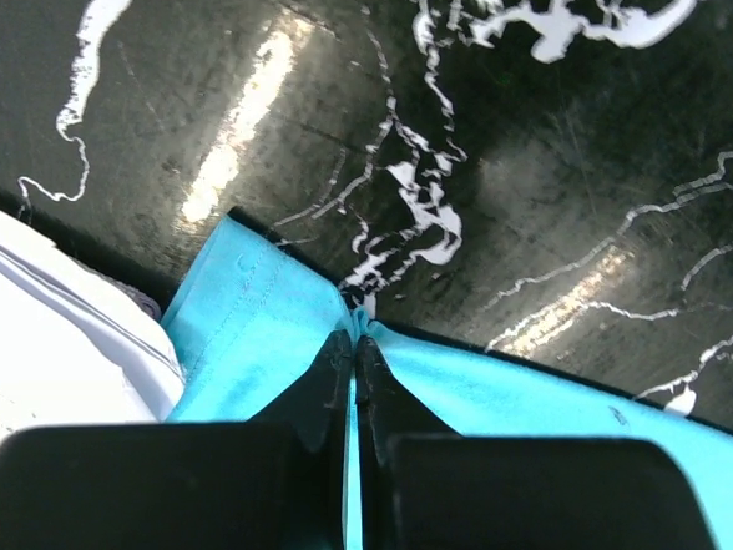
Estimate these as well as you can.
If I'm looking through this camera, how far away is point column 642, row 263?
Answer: I'd say 13.3 centimetres.
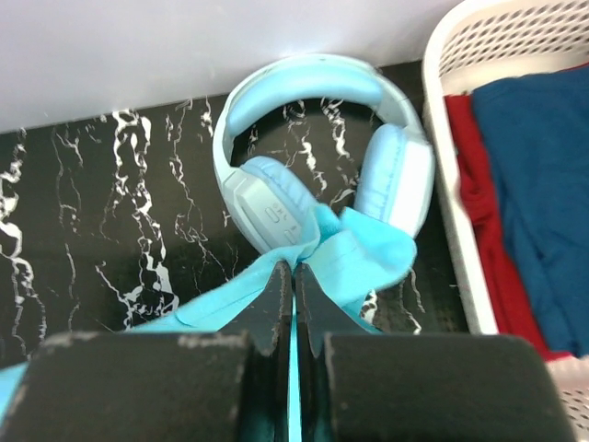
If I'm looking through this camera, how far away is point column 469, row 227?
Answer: I'd say 25.9 centimetres.
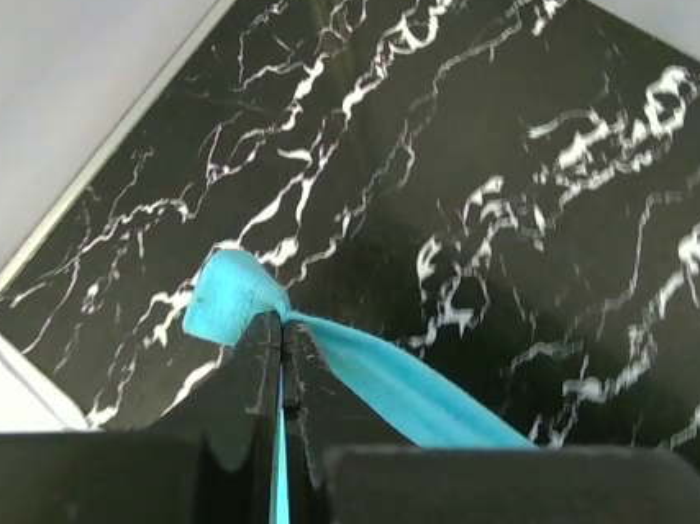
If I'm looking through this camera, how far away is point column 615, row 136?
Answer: I'd say 39.5 centimetres.
